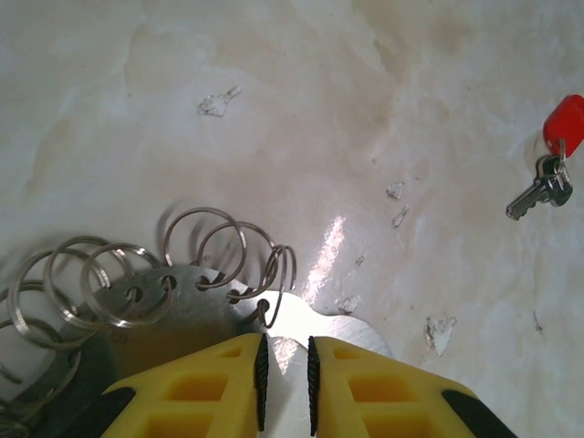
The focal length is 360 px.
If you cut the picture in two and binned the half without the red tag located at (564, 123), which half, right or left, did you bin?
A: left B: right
A
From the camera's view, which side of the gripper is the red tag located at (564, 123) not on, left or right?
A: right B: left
B
